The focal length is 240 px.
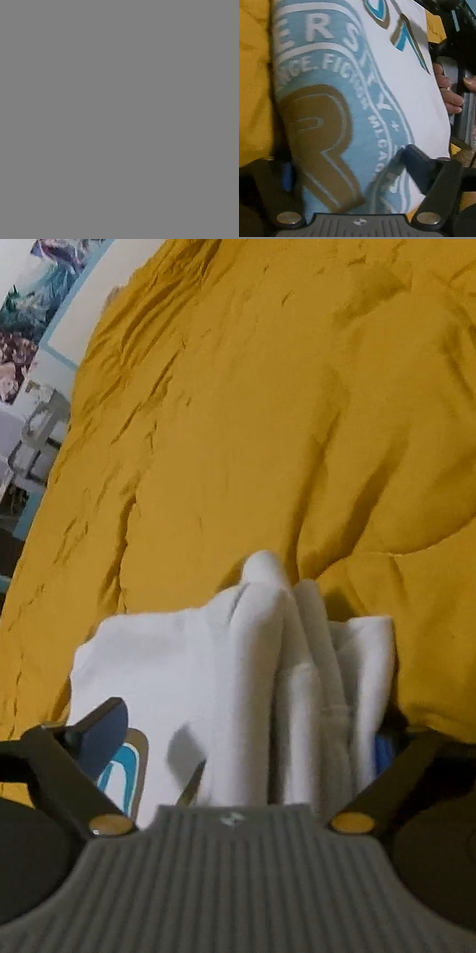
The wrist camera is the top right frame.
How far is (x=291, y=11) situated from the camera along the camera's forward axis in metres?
0.127

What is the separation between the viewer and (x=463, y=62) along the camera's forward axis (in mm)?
345

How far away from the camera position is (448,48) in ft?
1.122

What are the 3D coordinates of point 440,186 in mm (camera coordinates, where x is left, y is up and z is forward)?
(-29, -24, 79)

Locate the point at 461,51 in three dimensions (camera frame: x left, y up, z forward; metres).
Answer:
(-0.160, 0.100, 0.333)

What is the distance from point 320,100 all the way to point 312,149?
0.025 meters

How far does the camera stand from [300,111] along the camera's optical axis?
119mm

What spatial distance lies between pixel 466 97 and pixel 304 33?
0.305m

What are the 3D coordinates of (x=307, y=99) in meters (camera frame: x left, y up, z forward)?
(0.025, 0.009, 0.120)

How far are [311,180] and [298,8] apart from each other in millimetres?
97

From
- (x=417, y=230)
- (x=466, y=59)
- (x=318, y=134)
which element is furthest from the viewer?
(x=466, y=59)

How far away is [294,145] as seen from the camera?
0.387ft

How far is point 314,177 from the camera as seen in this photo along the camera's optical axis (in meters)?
0.113

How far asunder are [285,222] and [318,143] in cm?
5.6

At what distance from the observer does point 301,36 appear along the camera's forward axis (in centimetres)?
12.7

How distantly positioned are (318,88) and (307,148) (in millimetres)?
31

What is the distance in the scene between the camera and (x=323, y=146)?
0.383ft

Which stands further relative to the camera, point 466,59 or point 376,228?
point 466,59

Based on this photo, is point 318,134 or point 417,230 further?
point 318,134

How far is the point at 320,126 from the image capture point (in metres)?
0.119

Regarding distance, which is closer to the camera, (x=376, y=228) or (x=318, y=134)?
(x=376, y=228)

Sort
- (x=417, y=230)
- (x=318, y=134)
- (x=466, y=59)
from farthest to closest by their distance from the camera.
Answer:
1. (x=466, y=59)
2. (x=318, y=134)
3. (x=417, y=230)
